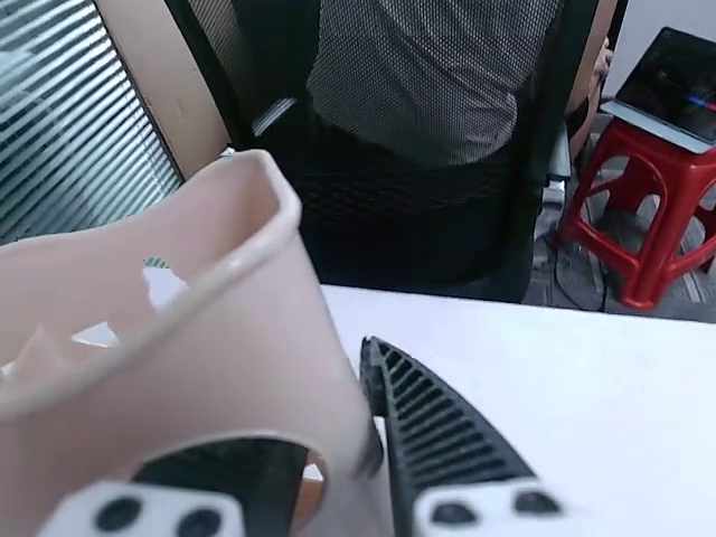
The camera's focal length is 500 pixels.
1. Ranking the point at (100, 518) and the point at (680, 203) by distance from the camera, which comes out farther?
the point at (680, 203)
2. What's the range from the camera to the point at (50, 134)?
90.6 centimeters
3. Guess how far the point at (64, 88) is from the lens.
91.5 centimeters
